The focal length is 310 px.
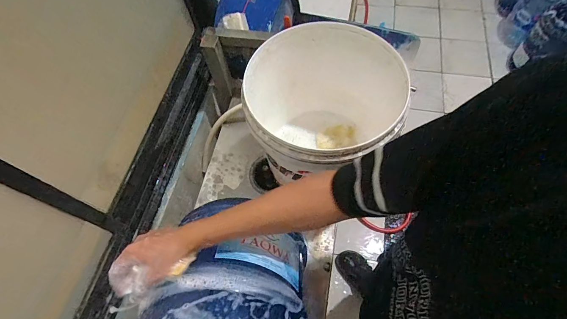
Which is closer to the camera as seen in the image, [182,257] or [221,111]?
[182,257]

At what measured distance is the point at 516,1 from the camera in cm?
179.5

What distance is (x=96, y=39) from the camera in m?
0.933

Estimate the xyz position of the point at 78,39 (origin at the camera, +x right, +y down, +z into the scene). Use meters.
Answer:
(-0.598, -0.351, 0.911)

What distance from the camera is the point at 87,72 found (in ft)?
3.182

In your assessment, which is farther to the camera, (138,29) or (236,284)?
(138,29)

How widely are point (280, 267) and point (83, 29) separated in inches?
35.34

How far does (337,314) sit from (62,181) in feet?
3.730

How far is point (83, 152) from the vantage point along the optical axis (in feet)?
3.335

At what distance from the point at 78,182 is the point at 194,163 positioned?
0.403 metres

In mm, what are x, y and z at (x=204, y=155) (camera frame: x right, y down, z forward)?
(-255, -14, 994)

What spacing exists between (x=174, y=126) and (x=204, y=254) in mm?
533

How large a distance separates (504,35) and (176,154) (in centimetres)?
208.2

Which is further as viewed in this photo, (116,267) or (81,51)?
(81,51)

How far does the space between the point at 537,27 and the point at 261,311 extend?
197.0cm

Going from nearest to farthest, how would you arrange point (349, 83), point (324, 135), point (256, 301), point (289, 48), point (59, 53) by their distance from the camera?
point (256, 301) → point (289, 48) → point (349, 83) → point (324, 135) → point (59, 53)

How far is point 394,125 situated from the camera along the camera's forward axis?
1.676 ft

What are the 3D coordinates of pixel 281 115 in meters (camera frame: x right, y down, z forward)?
(-0.004, -0.122, 0.842)

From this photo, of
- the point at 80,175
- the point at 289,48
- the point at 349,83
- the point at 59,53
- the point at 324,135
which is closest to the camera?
the point at 289,48

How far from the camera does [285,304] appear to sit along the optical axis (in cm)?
43.0

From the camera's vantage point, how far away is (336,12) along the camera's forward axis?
1859mm

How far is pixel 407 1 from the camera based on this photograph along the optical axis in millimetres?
2140

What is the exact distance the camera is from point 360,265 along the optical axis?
1.314 metres
